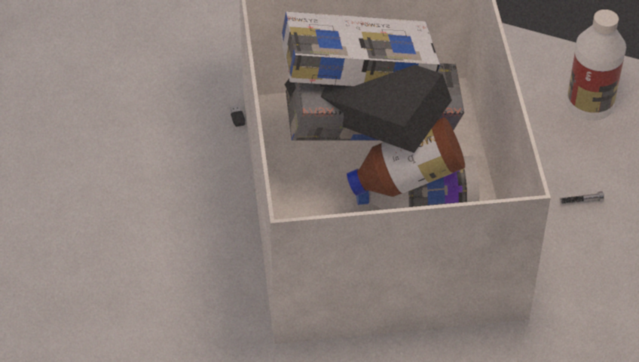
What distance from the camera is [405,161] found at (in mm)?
1867

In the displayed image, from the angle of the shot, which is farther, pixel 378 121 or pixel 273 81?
pixel 273 81

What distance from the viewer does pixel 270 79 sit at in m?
2.10

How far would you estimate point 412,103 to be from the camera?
6.016ft

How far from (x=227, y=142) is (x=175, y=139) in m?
0.07

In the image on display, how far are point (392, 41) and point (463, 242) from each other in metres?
0.28

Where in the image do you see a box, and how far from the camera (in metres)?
[353, 47], 1.870 metres

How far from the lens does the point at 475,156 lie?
204.4cm

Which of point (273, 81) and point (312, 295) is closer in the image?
point (312, 295)

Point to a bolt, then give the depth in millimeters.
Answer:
(583, 197), 1992 millimeters

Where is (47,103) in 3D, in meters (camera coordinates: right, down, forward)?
(-0.357, -0.101, 2.106)

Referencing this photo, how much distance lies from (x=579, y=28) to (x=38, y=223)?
164.5cm

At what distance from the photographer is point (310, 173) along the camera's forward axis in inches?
79.73

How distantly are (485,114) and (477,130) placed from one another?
57 millimetres

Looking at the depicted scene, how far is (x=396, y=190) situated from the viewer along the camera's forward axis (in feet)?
6.19

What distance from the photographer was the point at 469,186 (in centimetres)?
193.9

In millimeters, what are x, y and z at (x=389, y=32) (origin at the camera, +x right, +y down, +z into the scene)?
(84, -176, 1909)

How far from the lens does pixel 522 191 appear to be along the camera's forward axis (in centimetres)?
183.7

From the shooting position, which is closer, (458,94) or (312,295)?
(312,295)
